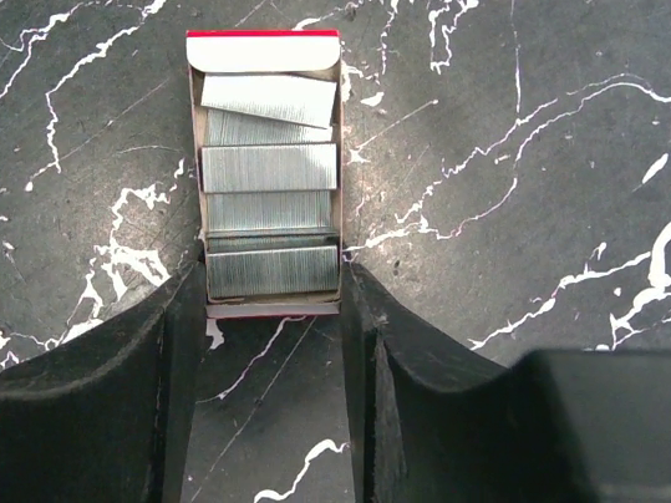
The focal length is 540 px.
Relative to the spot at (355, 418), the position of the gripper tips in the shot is higher.
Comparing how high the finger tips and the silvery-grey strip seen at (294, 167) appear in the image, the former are lower.
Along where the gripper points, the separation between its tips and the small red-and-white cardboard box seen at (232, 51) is 1.2 inches.
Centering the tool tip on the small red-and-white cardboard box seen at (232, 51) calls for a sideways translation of 0.3 inches to the left.
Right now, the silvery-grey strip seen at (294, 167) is 1.2 inches from the gripper tips.
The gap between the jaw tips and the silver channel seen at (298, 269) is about 0.3 inches.
